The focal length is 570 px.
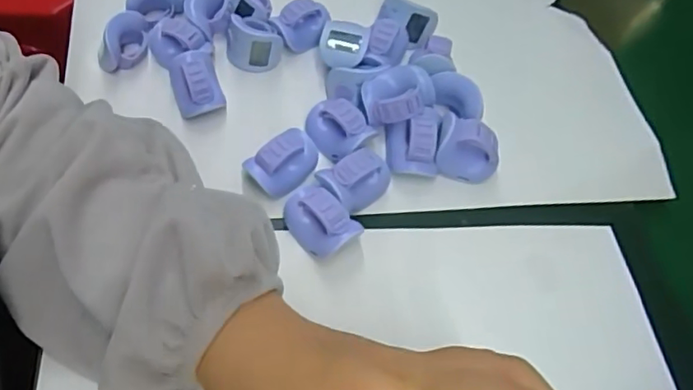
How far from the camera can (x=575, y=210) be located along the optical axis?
1.184ft

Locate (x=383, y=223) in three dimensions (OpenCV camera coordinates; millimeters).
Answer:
(19, 16, 338)

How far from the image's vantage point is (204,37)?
36.0 centimetres

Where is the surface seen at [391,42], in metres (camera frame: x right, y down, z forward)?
(0.027, -0.099, 0.373)

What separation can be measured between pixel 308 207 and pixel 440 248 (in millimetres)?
81

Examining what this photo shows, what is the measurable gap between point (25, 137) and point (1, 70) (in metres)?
0.040

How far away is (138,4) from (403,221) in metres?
0.235

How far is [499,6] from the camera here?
1062 millimetres

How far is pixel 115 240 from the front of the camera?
23.5 centimetres

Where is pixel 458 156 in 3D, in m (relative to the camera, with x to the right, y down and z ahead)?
(0.061, -0.023, 0.344)

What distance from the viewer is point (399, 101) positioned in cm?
33.4

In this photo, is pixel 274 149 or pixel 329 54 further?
pixel 329 54

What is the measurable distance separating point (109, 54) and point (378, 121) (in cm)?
17.8

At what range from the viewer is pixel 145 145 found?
0.881ft

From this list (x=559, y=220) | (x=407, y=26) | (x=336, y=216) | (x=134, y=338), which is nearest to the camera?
(x=134, y=338)

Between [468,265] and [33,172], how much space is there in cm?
23.4

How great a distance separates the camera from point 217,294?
224mm

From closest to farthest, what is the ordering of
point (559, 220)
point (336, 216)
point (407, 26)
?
point (336, 216) → point (559, 220) → point (407, 26)

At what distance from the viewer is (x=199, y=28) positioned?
1.167 feet

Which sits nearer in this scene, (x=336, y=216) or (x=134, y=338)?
(x=134, y=338)

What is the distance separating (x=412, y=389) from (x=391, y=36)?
0.797 ft

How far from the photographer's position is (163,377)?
230 mm

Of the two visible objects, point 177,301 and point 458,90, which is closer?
point 177,301
